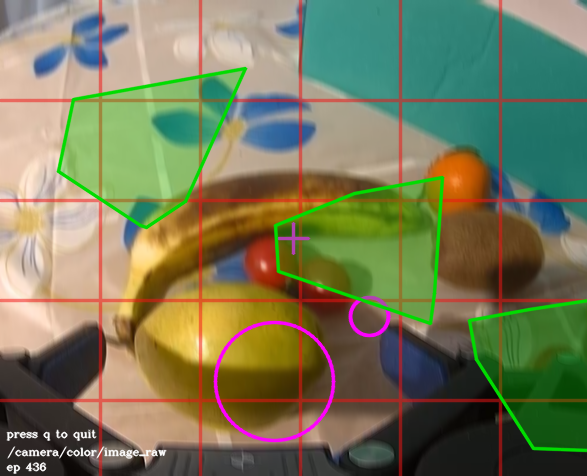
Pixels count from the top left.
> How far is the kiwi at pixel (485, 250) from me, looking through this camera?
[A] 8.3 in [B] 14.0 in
[A] 8.3 in
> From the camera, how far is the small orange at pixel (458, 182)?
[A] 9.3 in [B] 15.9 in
[A] 9.3 in
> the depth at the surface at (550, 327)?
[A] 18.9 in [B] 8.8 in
[B] 8.8 in
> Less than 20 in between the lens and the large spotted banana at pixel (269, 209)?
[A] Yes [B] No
[A] Yes
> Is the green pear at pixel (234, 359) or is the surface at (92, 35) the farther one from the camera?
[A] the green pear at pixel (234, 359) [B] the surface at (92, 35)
[B] the surface at (92, 35)
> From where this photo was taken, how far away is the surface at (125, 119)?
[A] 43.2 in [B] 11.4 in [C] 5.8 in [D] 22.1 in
[B] 11.4 in
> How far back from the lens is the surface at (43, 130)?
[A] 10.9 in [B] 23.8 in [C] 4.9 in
[A] 10.9 in
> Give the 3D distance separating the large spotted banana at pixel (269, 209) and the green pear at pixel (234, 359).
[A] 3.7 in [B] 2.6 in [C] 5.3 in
[A] 3.7 in
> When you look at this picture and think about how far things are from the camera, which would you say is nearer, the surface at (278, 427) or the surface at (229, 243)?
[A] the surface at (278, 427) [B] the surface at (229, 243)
[A] the surface at (278, 427)
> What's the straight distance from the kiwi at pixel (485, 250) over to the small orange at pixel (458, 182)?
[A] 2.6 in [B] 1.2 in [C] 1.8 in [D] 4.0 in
[C] 1.8 in
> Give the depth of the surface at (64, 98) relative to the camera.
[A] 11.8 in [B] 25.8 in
[A] 11.8 in
